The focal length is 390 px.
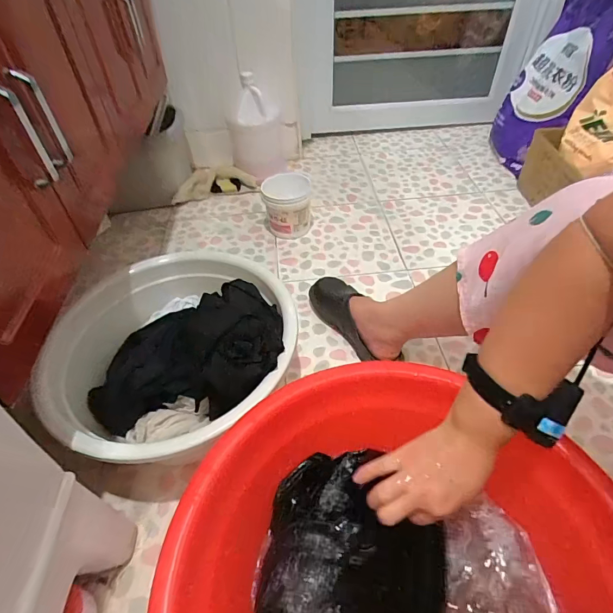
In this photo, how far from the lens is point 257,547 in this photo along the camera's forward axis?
1.748 ft

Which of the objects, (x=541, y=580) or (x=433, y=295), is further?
(x=433, y=295)

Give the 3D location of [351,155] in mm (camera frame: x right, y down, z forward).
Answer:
(148, -497, 1279)

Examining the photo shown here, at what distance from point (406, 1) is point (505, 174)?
0.566 metres

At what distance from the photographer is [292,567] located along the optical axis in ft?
1.583

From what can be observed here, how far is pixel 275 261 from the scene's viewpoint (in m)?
0.969

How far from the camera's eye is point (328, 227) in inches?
40.74

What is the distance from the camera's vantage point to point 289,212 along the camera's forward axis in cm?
94.8

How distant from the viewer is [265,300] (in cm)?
66.9

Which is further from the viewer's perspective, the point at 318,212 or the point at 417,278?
the point at 318,212

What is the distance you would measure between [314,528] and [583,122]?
3.364ft

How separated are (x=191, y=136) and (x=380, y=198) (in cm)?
62.3

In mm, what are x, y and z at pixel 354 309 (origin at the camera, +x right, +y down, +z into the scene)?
(91, 6, 732)

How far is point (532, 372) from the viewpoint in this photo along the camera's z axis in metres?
0.346

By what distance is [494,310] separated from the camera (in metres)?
0.510

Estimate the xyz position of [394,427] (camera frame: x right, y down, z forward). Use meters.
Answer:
(0.124, 0.169, 0.547)

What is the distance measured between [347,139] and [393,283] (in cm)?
68.8

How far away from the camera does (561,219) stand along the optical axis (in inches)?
17.04

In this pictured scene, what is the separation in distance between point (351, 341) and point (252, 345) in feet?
0.797

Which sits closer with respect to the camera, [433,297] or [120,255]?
[433,297]

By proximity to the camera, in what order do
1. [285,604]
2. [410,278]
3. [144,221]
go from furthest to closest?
[144,221], [410,278], [285,604]

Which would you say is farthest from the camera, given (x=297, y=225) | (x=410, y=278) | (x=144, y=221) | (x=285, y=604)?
(x=144, y=221)

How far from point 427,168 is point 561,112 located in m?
0.363
